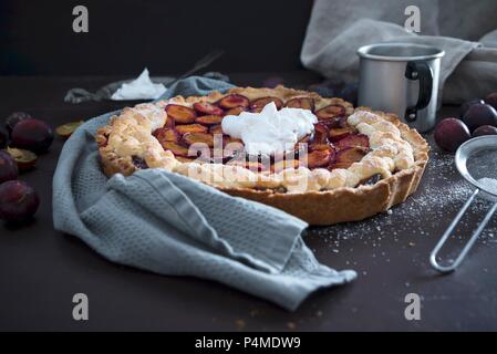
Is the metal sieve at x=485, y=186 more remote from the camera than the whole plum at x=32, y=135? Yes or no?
no
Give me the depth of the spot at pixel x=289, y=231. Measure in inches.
29.0 in
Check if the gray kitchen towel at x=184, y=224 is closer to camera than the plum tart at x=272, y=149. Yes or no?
yes
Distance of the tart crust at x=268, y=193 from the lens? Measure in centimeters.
79.1 cm
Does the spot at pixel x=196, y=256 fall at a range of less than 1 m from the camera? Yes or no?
yes
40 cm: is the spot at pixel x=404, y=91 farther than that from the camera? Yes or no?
yes
